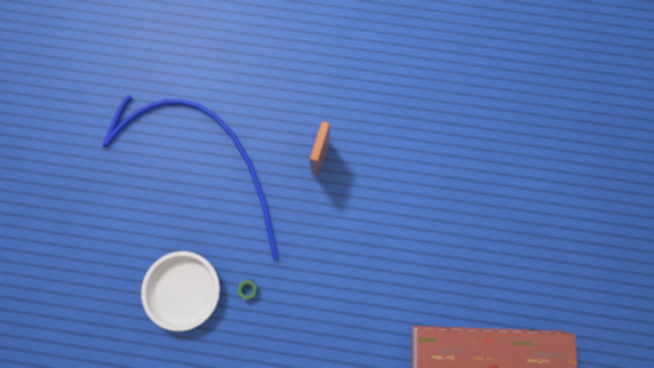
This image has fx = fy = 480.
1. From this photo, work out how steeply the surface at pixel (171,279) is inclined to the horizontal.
Approximately 0 degrees
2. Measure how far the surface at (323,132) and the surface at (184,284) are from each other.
Approximately 18.7 cm
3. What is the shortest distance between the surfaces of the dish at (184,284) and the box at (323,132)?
Approximately 12.4 cm
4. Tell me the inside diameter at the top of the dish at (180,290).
Approximately 6.1 cm
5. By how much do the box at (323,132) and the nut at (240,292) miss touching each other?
Approximately 11.3 cm
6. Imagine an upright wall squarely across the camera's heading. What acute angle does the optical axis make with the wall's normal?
Approximately 79 degrees
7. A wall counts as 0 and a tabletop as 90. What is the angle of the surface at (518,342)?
Approximately 90 degrees
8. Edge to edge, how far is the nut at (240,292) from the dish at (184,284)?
Approximately 1.6 cm
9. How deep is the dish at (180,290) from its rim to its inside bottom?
Approximately 1.1 cm
